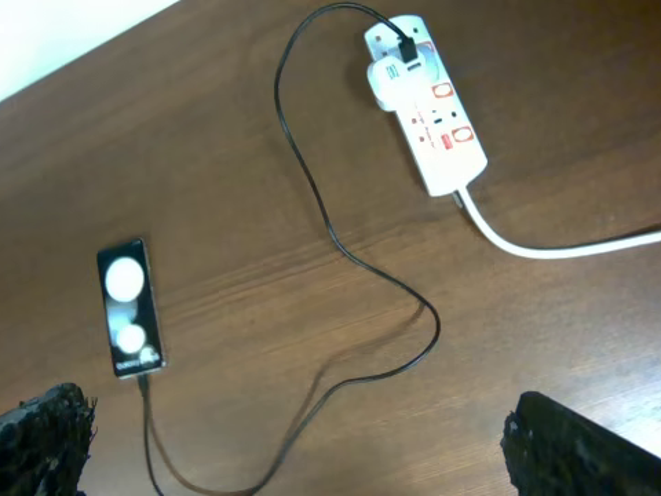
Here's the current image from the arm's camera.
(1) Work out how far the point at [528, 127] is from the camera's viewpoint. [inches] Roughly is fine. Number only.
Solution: 19
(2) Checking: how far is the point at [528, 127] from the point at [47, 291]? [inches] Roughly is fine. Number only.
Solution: 25
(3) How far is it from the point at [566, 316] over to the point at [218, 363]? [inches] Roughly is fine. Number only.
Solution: 15
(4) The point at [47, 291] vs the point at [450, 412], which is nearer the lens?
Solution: point at [450, 412]
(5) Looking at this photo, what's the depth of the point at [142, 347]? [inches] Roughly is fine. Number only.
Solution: 21
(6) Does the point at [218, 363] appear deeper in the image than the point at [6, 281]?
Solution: No
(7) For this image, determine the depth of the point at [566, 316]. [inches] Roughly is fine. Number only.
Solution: 18
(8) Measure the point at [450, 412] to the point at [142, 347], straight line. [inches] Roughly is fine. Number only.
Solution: 14
